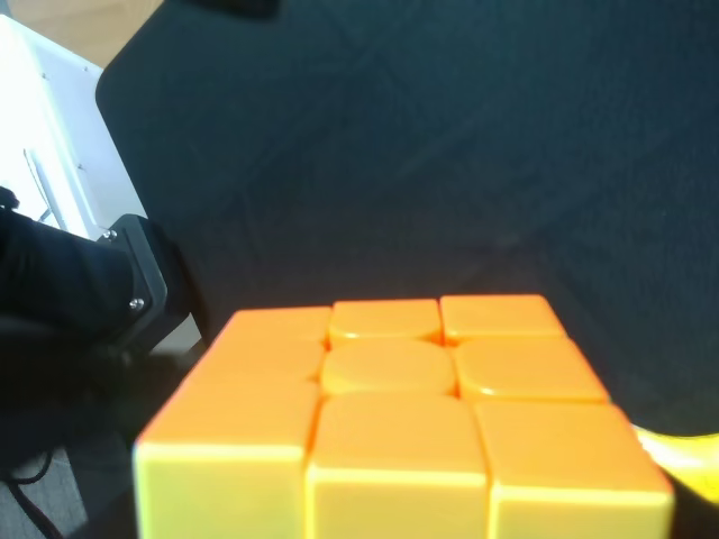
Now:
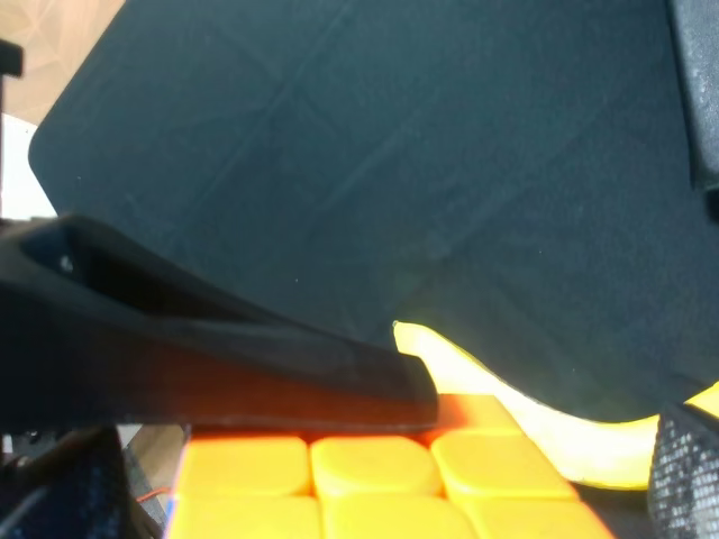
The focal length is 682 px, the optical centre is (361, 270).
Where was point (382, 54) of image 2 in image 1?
[471, 31]
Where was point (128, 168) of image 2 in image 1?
[194, 119]
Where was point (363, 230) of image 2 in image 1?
[430, 209]
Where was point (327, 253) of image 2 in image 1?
[390, 228]
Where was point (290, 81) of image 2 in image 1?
[371, 49]
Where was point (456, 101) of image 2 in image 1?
[545, 88]
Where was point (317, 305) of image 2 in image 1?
[373, 280]
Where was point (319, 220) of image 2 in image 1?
[386, 194]
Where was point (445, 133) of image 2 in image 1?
[529, 119]
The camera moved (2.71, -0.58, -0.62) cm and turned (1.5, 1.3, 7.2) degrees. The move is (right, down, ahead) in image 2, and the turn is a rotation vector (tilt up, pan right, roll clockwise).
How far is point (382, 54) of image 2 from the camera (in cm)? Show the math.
Match in image 1: (471, 31)
Lens distortion: small
Corrected for the turn = (471, 31) rotated by (-1.5, -1.3, -7.2) degrees = (425, 41)
Disparity in x = 425 - 382 = 43 px
Pixels from centre = 425 - 361 = 64 px
Depth = (focal length * move right - pixels from centre * move ahead) / disparity = (682 * 2.71 - 64 * (-0.62)) / 43 = (1848.22 - (-39.68)) / 43 = 1887.9 / 43 = 43.9 cm
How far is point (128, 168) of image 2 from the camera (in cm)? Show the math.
Match in image 1: (194, 119)
Lens distortion: small
Corrected for the turn = (194, 119) rotated by (-1.5, -1.3, -7.2) degrees = (162, 160)
Disparity in x = 162 - 128 = 34 px
Pixels from centre = 162 - 361 = -199 px
Depth = (focal length * move right - pixels from centre * move ahead) / disparity = (682 * 2.71 - (-199) * (-0.62)) / 34 = (1848.22 - 123.38) / 34 = 1724.84 / 34 = 50.7 cm
